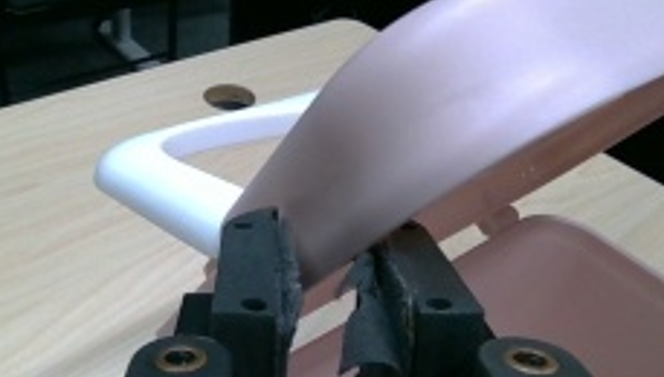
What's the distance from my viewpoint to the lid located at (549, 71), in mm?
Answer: 88 millimetres
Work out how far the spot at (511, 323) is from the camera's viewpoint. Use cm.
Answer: 33.3 centimetres
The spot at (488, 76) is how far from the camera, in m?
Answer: 0.087 metres
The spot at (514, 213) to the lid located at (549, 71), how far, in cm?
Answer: 22.5 centimetres
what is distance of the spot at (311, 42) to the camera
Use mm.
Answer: 727 millimetres
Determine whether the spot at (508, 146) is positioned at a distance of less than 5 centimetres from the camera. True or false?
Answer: False
